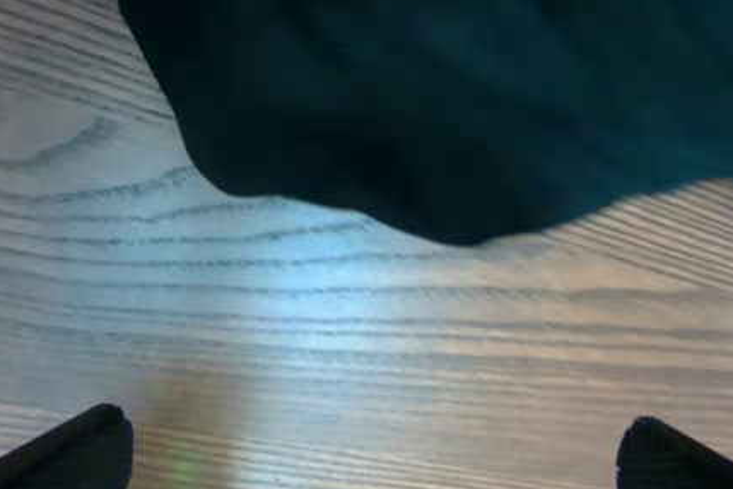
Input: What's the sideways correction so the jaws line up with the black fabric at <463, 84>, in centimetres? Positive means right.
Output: 2.4
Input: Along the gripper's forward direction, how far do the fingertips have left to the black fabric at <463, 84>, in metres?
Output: 0.090
